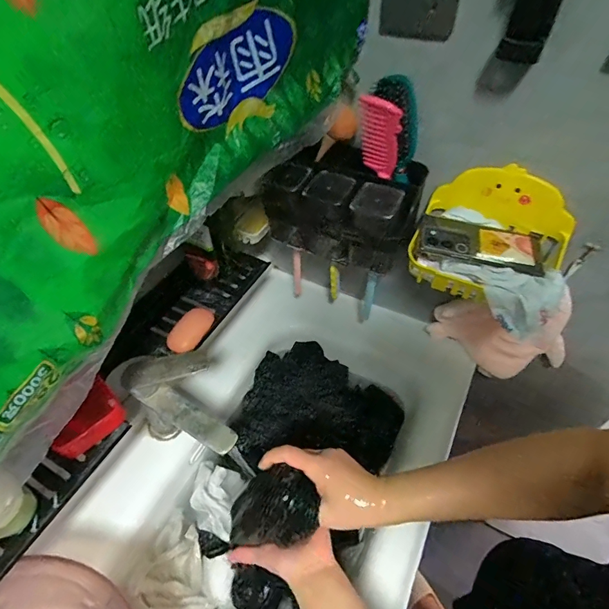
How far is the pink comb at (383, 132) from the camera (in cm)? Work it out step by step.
Opposite edges: (380, 98), (380, 178)
Real span parallel to the image plane ≈ 10.4 cm
Span in pixels = 178 - 98 = 80 px
Focal length ≈ 390 px
Distance = focal length · real span / span in pixels = 390 · 10.4 / 80 = 50.7 cm
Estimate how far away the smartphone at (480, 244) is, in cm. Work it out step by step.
Opposite edges: (417, 235), (541, 252)
Real span parallel to the image plane ≈ 17.7 cm
Span in pixels = √((541 - 417)² + (252 - 235)²) = 125 px
Distance = focal length · real span / span in pixels = 390 · 17.7 / 125 = 55.2 cm
